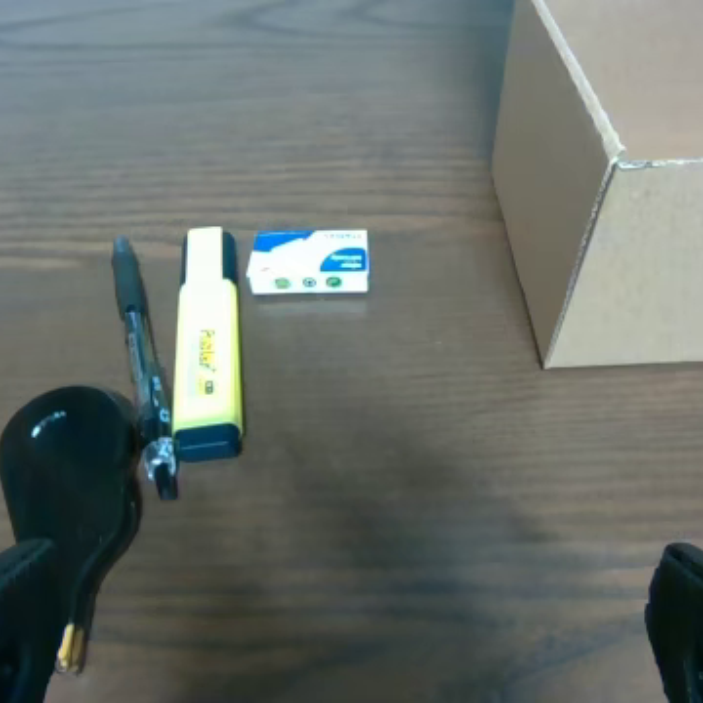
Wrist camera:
The width of the yellow highlighter is 0.025 meters.
The yellow highlighter sits 0.249 meters from the camera.
Relative to the camera, the dark pen sits at a depth of 0.225 meters.
